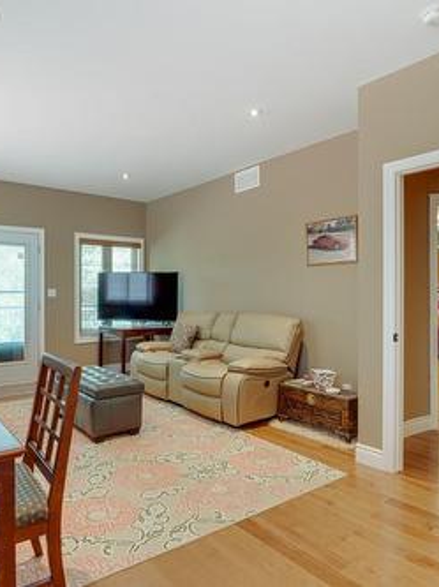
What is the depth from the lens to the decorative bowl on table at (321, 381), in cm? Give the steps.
Opposite edges: (309, 375), (337, 375)
Actual span across the line of sight ≈ 25.3 cm
Span in pixels = 337 - 309 = 28 px
Focal length ≈ 410 px
Distance from the camera = focal length · actual span / span in pixels = 410 · 25.3 / 28 = 370.5 cm
